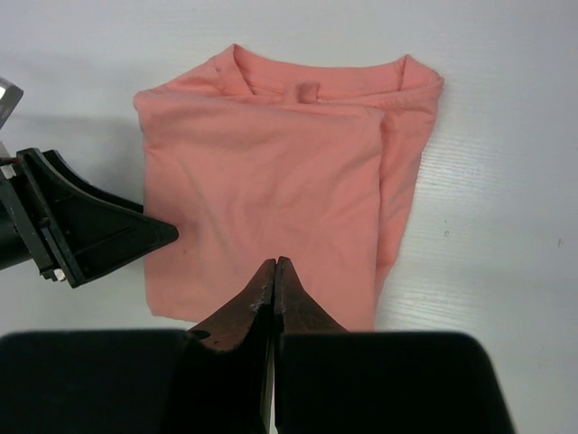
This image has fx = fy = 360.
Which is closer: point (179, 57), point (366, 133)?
Point (366, 133)

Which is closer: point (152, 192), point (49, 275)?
Point (49, 275)

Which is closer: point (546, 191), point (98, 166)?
Point (546, 191)

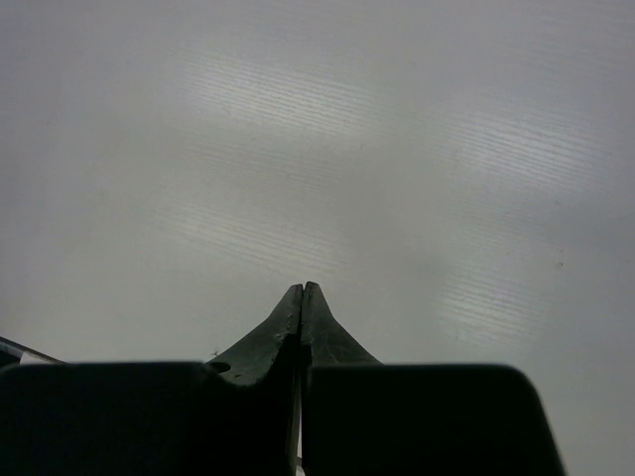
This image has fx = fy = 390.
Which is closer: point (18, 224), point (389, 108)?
Point (389, 108)

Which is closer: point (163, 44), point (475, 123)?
Point (475, 123)

